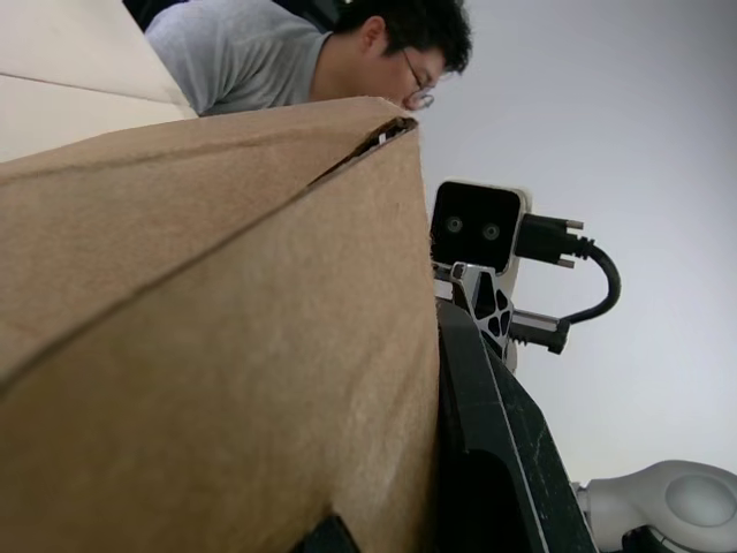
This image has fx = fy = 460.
Along the viewing direction, how far away is point (x=602, y=259)?
=> ~212 millimetres
Along the viewing direction, how far away is point (x=332, y=45)?
=> ~795 millimetres
Along the viewing direction, how far away is point (x=553, y=257)?
=> ~204 millimetres
Along the viewing direction, how far away is point (x=555, y=480)?
=> ~57 millimetres
Along the viewing direction, how far away is point (x=45, y=96)?
=> ~325 millimetres
Along the viewing direction, how far away is point (x=544, y=331)?
=> ~203 millimetres
Guess how far point (x=188, y=105) is from the lens.
=> ~625 millimetres
